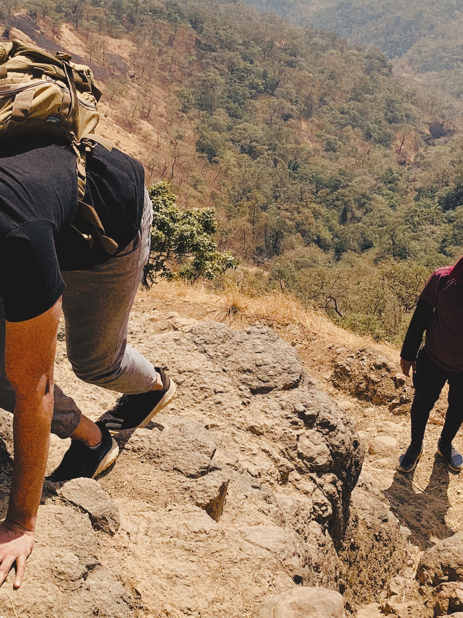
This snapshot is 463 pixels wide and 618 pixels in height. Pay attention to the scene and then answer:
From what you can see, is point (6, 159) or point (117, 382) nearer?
point (6, 159)

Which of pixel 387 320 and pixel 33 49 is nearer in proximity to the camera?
pixel 33 49

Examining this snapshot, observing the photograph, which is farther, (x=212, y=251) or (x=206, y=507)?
(x=212, y=251)

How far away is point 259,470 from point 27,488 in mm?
1880

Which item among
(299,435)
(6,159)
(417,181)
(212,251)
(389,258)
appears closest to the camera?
(6,159)

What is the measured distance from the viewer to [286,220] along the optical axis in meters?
53.1

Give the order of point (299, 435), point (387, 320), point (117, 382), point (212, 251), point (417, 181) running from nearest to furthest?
point (117, 382), point (299, 435), point (212, 251), point (387, 320), point (417, 181)

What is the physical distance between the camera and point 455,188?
6441 centimetres

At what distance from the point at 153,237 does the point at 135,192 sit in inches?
477

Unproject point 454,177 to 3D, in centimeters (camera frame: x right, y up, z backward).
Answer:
(2138, 1263, -6564)

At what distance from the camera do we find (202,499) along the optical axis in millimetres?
3296

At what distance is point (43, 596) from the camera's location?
2.36m

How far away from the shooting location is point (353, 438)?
4.38 metres

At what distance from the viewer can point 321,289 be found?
3033cm

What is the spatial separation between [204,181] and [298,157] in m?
17.8

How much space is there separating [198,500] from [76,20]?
69840 millimetres

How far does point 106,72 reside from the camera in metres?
59.6

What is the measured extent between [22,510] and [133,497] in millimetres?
977

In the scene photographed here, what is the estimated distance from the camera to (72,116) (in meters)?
2.12

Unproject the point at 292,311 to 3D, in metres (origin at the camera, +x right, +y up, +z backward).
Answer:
(0.59, -0.01, -6.85)

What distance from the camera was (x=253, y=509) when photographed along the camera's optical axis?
11.6 feet

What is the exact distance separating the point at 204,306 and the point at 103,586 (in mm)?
4236

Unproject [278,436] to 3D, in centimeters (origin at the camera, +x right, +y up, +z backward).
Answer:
(27, -71, -419)
